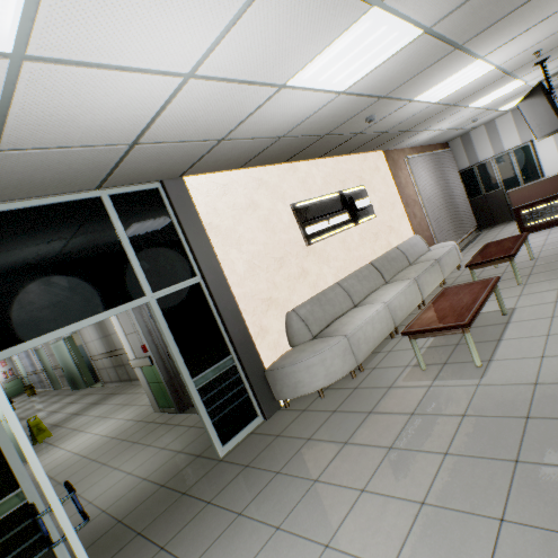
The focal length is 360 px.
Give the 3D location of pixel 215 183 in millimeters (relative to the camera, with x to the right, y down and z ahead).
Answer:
(-853, -1325, 5058)

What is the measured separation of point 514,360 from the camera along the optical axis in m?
3.55

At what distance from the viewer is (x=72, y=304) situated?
366cm

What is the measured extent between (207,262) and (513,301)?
436 cm

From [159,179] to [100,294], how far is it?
1.53 m

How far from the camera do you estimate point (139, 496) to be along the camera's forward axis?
13.8 ft

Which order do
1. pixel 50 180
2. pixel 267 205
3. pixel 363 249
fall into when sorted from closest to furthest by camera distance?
pixel 50 180 → pixel 267 205 → pixel 363 249

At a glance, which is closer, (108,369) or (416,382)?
(416,382)

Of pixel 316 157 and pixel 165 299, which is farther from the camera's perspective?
pixel 316 157

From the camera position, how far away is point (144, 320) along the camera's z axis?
21.1 ft

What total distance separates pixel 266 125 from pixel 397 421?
339 cm

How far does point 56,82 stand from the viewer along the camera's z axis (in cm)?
213

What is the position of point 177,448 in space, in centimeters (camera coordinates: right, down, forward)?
(-137, 232, 506)

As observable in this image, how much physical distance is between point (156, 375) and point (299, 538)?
15.4 feet

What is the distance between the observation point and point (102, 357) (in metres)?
11.9

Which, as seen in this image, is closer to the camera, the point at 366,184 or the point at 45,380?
the point at 366,184

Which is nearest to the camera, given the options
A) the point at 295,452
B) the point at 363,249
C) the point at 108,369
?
the point at 295,452

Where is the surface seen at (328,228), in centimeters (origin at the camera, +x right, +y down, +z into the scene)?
(91, -92, 645)

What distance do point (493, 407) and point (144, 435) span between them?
17.5 feet

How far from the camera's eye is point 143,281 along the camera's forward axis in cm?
414

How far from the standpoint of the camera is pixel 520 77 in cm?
654

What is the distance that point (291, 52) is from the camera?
2715mm

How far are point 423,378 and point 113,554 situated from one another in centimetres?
347
